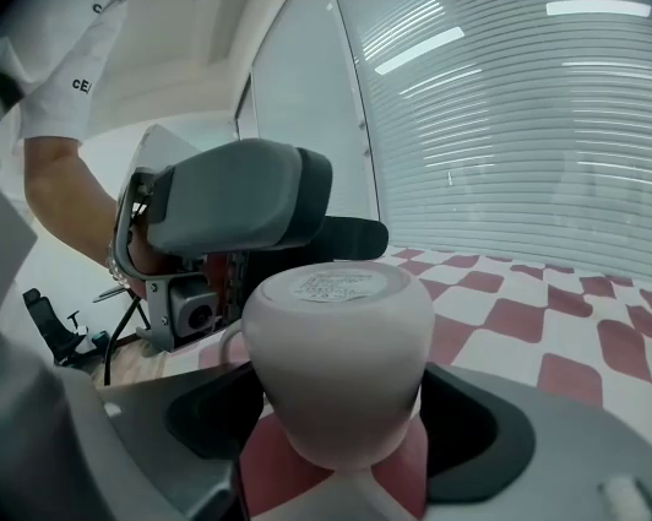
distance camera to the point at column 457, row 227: 0.396 m
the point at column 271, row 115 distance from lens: 1.163 m
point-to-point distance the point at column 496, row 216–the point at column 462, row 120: 0.237 m
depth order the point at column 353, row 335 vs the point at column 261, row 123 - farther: The point at column 261, row 123
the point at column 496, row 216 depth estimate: 0.311 m
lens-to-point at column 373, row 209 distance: 0.601 m
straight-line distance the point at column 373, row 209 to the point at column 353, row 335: 0.605 m
